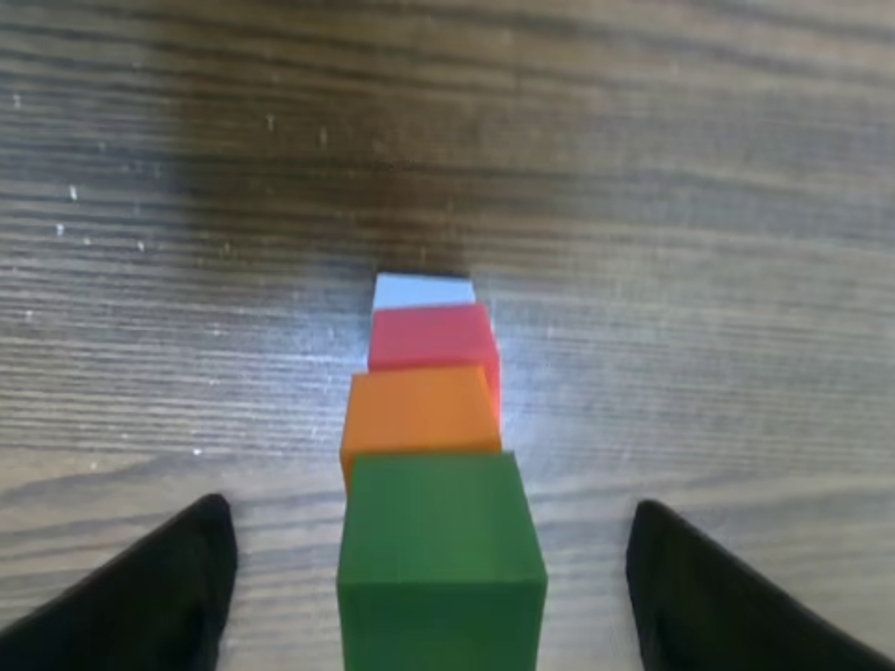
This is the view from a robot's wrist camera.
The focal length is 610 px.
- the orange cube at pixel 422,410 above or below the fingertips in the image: Above
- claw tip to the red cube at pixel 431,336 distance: 4 centimetres
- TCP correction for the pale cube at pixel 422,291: Left: 0 centimetres and up: 1 centimetre
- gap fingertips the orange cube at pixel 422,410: 2 centimetres
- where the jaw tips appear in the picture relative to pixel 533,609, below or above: Above
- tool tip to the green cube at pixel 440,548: 2 centimetres
